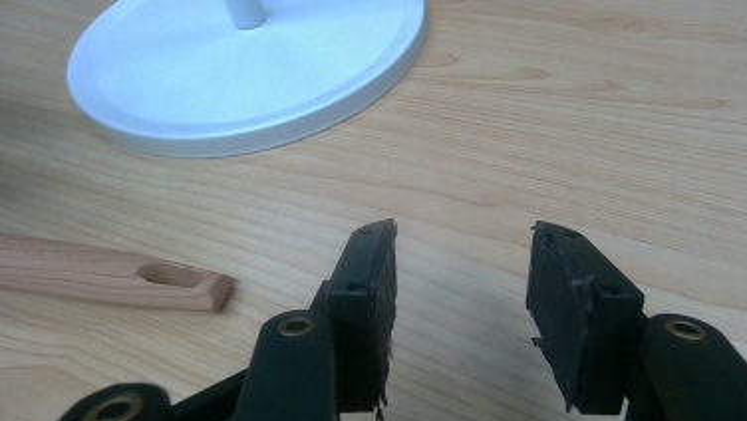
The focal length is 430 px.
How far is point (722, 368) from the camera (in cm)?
6.1
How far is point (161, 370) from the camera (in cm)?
14.9
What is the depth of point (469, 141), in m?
0.202
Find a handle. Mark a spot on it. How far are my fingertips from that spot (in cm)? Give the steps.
Where the fingertips would meet: pixel (454, 263), depth ≈ 11.2 cm
Handle: pixel (48, 267), depth ≈ 15.2 cm
Ahead = object depth − fingertip depth = 15.2 − 11.2 = 4.0 cm
Right of the fingertips ≈ -14.0 cm
Down from the fingertips ≈ 0.4 cm
Straight-line distance = √(ahead² + right² + down²) = √(4.0² + (-14.0)² + 0.4²) = 14.6 cm
